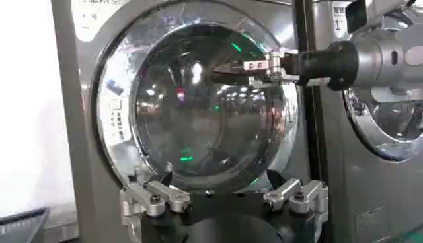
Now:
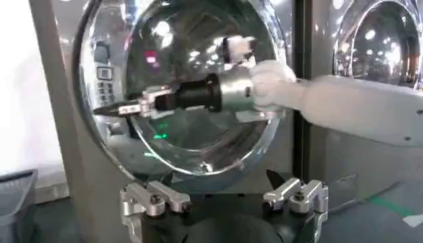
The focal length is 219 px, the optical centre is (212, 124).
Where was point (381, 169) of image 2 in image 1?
[412, 200]
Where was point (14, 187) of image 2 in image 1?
[24, 227]
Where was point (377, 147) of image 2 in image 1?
[403, 175]
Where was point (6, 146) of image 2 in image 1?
[22, 184]
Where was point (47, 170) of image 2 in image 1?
[58, 208]
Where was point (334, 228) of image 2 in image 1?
out of view
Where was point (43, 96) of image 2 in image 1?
[61, 134]
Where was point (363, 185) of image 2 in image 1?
[396, 220]
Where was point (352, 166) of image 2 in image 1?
[378, 197]
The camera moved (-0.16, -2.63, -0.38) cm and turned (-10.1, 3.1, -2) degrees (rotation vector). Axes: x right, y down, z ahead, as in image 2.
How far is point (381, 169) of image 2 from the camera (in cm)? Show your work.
Same point in image 1: (412, 200)
Lens distortion: small
Corrected for the turn = (412, 200) rotated by (10.1, -3.1, 2) degrees = (381, 163)
Shift in y = 163 - 169 = -6 px, too small to triangulate
Estimated depth ~ 95.0 cm
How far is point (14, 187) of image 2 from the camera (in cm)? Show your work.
Same point in image 1: (24, 227)
Lens distortion: small
Corrected for the turn = (24, 227) rotated by (10.1, -3.1, 2) degrees = (12, 180)
Shift in y = 180 - 187 = -7 px, too small to triangulate
Estimated depth ~ 88.9 cm
